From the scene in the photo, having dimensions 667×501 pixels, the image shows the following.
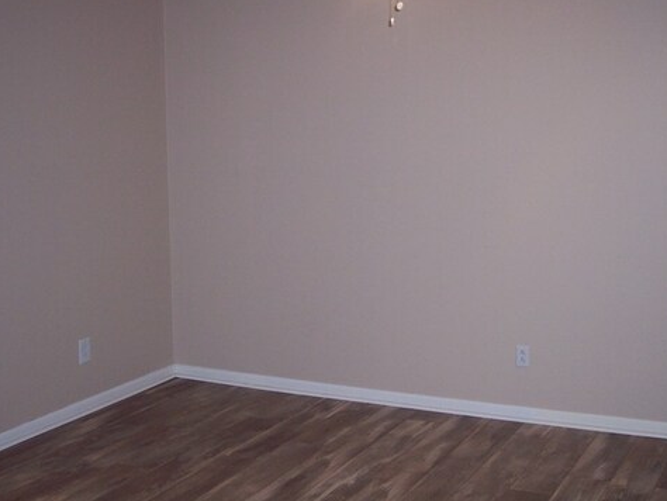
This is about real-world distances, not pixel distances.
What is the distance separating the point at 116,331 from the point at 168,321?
434 millimetres

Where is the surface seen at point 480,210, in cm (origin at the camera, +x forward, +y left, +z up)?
(457, -71, 19)

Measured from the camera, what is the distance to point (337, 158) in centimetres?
488

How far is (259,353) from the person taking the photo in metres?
5.23

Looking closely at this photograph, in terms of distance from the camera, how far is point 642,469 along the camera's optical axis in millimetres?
3979

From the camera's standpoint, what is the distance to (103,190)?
4.86m

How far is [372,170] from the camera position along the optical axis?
4.80 meters

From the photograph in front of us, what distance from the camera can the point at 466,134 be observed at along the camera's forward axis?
455cm

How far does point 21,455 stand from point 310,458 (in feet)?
4.18

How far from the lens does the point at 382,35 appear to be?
4677 millimetres

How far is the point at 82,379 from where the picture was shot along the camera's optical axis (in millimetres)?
4813

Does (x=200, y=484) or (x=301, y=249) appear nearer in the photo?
(x=200, y=484)

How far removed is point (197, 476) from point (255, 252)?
1.46 meters

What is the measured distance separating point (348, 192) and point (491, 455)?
1509 millimetres

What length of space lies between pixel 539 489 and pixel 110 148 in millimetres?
2678

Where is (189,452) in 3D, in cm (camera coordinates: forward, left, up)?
(432, 64, -90)

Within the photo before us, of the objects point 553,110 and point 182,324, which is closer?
point 553,110

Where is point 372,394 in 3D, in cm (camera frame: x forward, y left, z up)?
(497, -20, -75)

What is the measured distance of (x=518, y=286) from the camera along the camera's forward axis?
4.55 metres

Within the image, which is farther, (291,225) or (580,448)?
(291,225)

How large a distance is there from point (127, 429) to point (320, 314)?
1.13m
